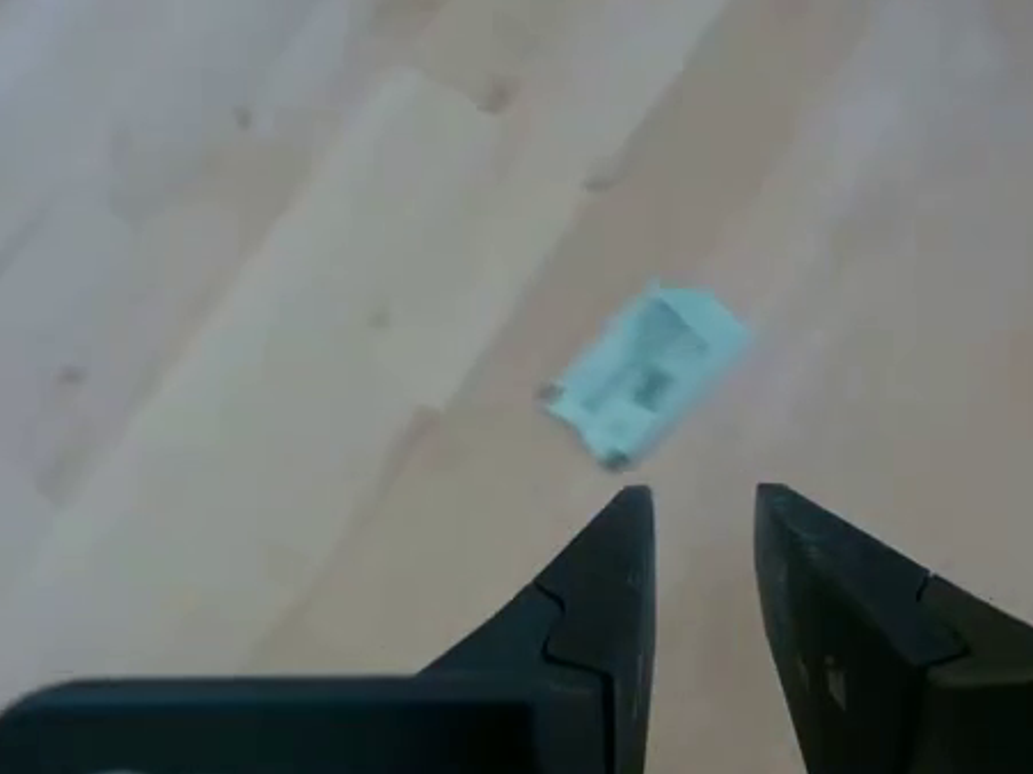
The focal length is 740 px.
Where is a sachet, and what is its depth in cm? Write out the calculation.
Location: (642, 381)
Edge pixels: (580, 438), (713, 298)
Apparent span = √((713 - 580)² + (438 - 298)²) = 193 px
True span ≈ 5.9 cm
Depth = focal length · true span / apparent span = 740 · 5.9 / 193 = 22.6 cm
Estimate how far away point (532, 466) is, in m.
0.226
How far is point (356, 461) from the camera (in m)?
0.235
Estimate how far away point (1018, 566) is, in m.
0.202
